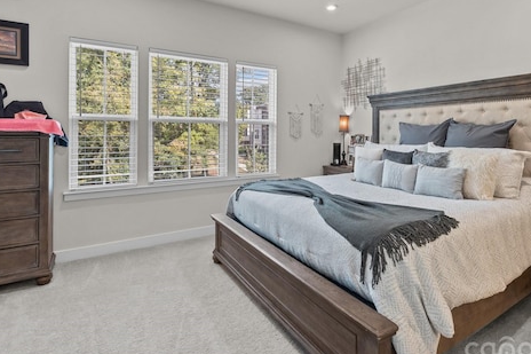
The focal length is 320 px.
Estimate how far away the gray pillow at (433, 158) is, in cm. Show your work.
Endpoints: (412, 158), (448, 160)
Actual span ≈ 30.9 cm
Span in the image = √((448 - 412)² + (160 - 158)²) = 36 px
Distance from the camera = focal length × actual span / span in the image = 320 × 30.9 / 36 = 274.7 cm
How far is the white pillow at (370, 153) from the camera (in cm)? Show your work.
Endpoints: (354, 151), (382, 154)
Actual span ≈ 30.7 cm
Span in the image = √((382 - 354)² + (154 - 151)²) = 28 px
Distance from the camera = focal length × actual span / span in the image = 320 × 30.7 / 28 = 350.9 cm
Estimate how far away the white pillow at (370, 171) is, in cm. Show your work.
Endpoints: (354, 168), (382, 172)
Actual span ≈ 28.3 cm
Span in the image = √((382 - 354)² + (172 - 168)²) = 28 px
Distance from the camera = focal length × actual span / span in the image = 320 × 28.3 / 28 = 323.4 cm
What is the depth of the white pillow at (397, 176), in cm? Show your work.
Endpoints: (382, 173), (415, 179)
Actual span ≈ 29.3 cm
Span in the image = √((415 - 382)² + (179 - 173)²) = 34 px
Distance from the camera = focal length × actual span / span in the image = 320 × 29.3 / 34 = 275.8 cm
